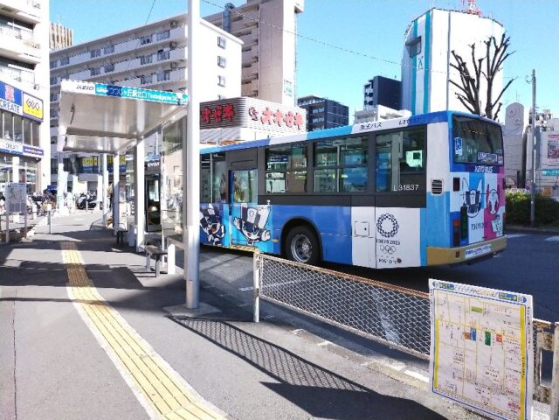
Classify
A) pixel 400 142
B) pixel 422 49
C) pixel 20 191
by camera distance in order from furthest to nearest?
pixel 422 49 → pixel 20 191 → pixel 400 142

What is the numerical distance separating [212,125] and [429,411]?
66.4ft

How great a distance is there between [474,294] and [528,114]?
5050cm

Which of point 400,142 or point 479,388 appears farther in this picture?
point 400,142

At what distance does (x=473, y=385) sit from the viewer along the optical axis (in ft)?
9.50

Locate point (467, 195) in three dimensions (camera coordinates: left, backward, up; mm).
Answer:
(-3053, -6762, 234)

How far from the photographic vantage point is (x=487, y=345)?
2807 millimetres

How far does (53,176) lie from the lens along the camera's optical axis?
204ft

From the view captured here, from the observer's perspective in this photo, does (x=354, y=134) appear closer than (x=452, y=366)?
No

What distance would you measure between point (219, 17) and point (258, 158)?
67.0 meters

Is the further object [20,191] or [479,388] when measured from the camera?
[20,191]

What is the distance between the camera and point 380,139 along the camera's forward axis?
718 cm

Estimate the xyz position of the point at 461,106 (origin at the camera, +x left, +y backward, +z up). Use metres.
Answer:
(-26.91, -61.59, 15.29)

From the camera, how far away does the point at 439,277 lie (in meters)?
8.00

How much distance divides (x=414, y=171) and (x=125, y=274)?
18.7ft

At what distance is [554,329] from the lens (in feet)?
8.49

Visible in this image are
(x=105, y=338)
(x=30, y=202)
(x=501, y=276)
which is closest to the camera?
(x=105, y=338)

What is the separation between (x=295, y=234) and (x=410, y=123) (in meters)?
3.35

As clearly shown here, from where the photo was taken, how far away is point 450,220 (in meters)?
6.39

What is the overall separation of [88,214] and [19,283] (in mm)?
22726

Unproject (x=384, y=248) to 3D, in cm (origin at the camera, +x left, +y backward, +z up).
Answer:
(-179, -709, -66)

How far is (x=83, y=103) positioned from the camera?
697 cm

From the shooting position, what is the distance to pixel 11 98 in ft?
72.9
